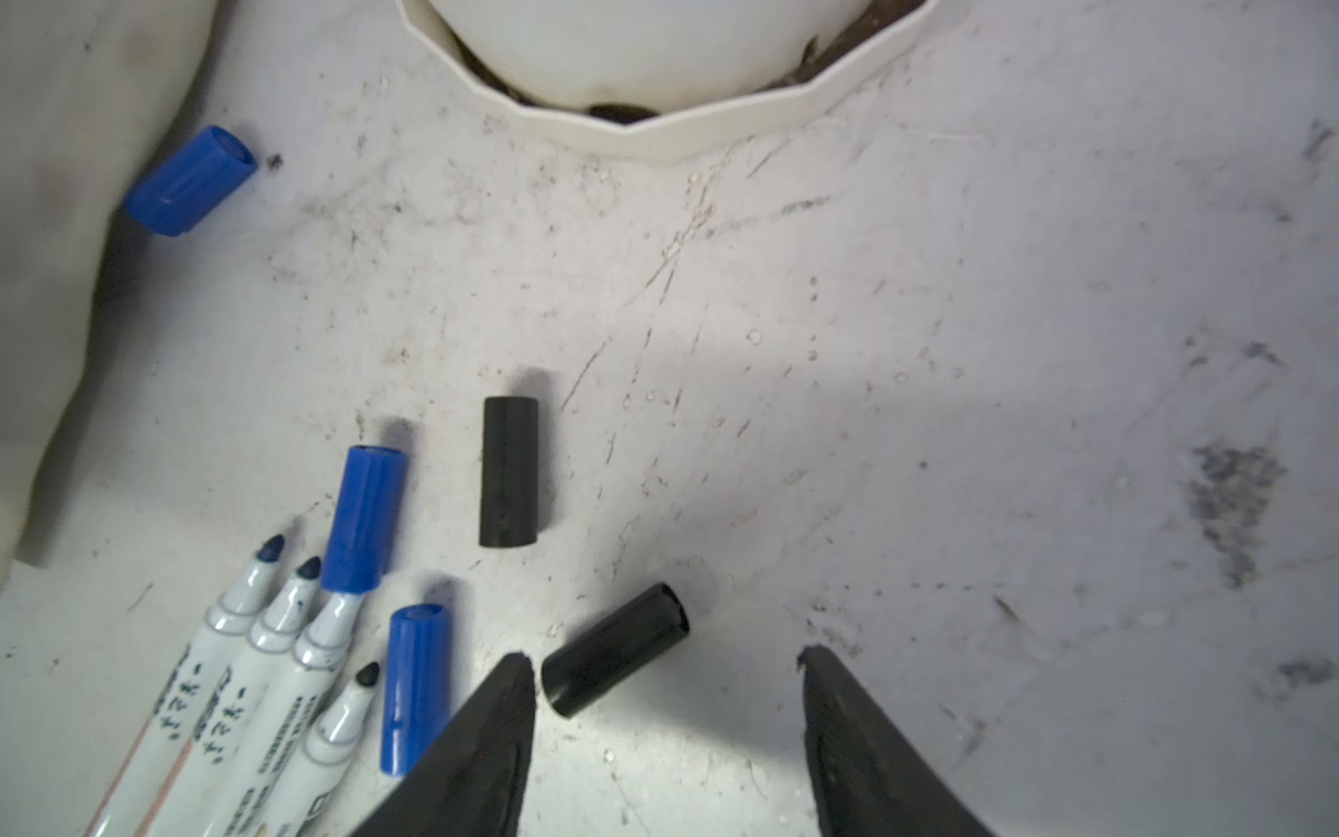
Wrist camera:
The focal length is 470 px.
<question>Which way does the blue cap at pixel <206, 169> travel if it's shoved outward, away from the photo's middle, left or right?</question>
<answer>Left.</answer>
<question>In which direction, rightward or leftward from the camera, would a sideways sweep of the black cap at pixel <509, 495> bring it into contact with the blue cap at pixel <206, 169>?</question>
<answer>Leftward.</answer>
